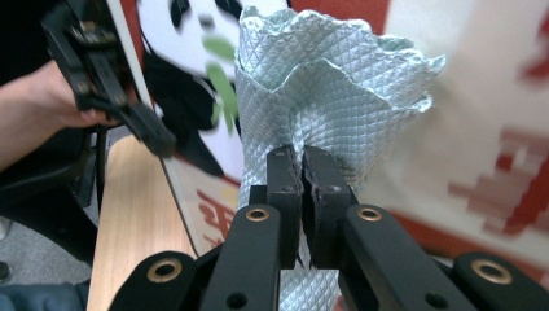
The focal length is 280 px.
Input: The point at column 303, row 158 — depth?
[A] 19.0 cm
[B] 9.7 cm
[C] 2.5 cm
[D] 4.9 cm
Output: [B]
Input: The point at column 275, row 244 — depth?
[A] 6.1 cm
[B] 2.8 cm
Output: [A]
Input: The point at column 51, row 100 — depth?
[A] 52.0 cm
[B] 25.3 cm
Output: [B]
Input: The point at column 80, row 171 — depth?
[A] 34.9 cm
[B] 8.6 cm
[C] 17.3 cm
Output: [A]
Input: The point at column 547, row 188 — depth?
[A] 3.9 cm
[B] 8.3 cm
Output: [B]
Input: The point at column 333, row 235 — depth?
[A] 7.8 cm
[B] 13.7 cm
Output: [A]
